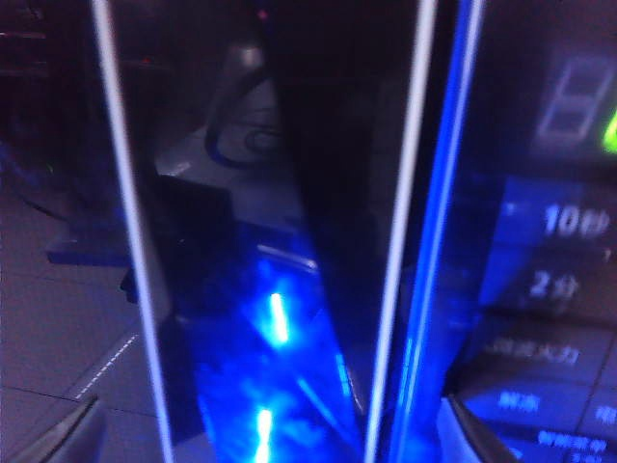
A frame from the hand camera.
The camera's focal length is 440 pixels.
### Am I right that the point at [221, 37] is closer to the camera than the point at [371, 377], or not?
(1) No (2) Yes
2

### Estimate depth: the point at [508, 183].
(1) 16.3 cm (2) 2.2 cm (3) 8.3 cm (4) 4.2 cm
3

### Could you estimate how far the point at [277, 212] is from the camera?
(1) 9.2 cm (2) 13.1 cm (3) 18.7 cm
1

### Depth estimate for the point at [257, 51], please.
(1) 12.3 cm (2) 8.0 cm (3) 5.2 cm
2

